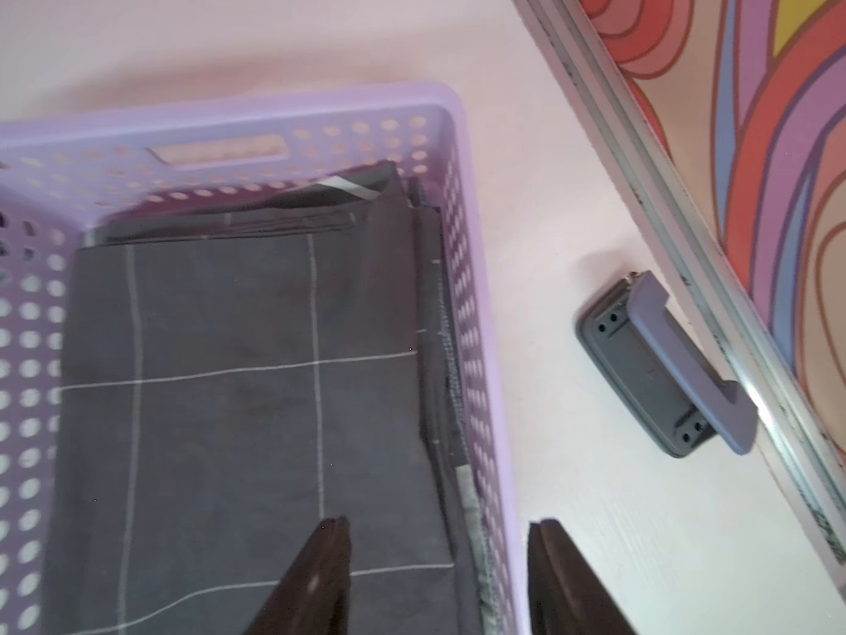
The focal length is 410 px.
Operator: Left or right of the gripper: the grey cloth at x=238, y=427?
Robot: Easy: left.
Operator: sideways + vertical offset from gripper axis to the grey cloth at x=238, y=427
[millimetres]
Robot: Move the gripper 115 millimetres left and 61 millimetres down.
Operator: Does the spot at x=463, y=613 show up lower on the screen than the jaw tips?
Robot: Yes.
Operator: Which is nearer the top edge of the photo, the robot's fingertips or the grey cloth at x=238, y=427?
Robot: The grey cloth at x=238, y=427 is nearer the top of the photo than the robot's fingertips.
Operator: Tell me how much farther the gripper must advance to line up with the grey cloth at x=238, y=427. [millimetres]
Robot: Estimated 106 millimetres.
